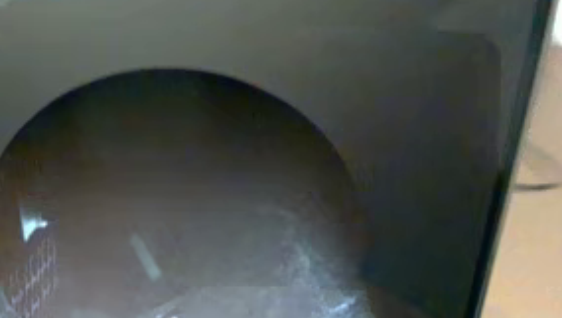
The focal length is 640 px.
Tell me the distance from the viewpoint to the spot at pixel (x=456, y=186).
Around 78mm
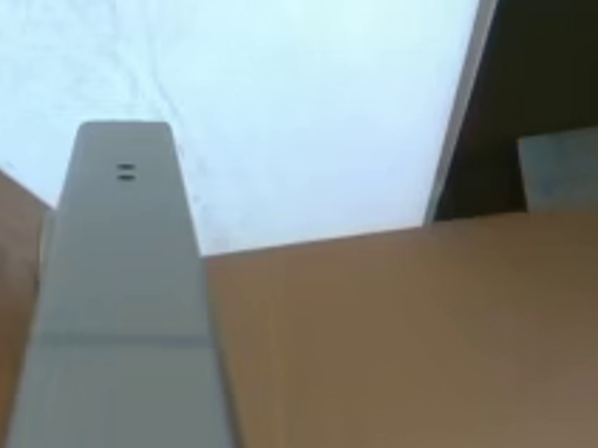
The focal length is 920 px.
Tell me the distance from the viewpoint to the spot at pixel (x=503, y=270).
Around 1123mm
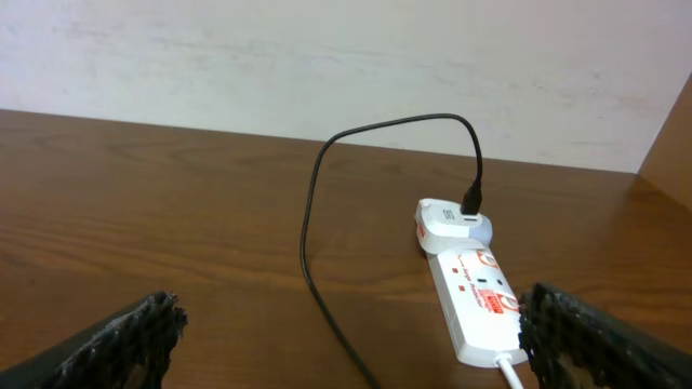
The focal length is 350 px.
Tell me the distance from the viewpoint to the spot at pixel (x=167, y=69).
Around 568mm
